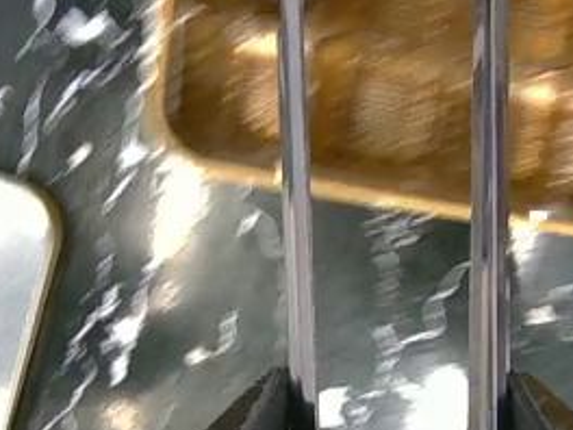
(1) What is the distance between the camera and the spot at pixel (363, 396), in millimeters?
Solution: Approximately 331 mm.
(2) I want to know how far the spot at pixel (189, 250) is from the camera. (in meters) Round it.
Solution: The spot at pixel (189, 250) sits about 0.34 m away.
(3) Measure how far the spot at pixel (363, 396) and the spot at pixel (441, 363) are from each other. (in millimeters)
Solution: Close to 34 mm.
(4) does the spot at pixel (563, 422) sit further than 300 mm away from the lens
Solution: No
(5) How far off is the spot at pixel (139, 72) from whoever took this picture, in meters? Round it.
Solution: About 0.34 m from the camera.
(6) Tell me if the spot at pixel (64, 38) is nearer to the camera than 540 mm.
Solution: Yes
